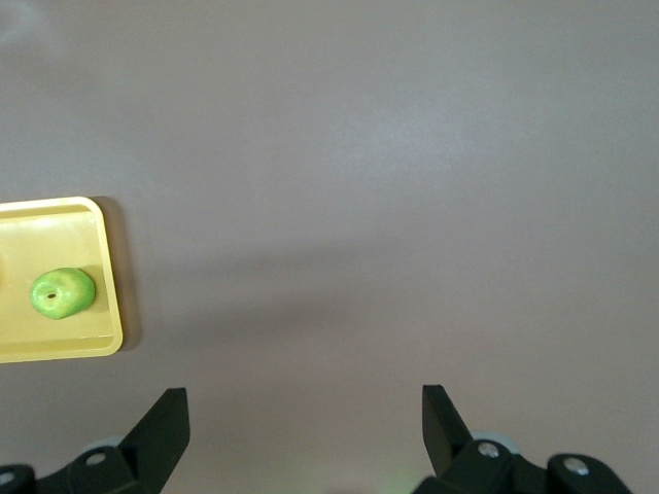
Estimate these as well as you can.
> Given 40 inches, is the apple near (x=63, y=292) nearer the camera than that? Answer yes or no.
yes
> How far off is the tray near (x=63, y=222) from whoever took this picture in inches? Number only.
25.6
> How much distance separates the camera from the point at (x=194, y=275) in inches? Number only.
25.8
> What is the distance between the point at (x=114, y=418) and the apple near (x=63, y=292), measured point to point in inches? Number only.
10.1
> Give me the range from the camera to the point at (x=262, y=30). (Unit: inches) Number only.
23.3
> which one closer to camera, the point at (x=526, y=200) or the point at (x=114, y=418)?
point at (x=526, y=200)
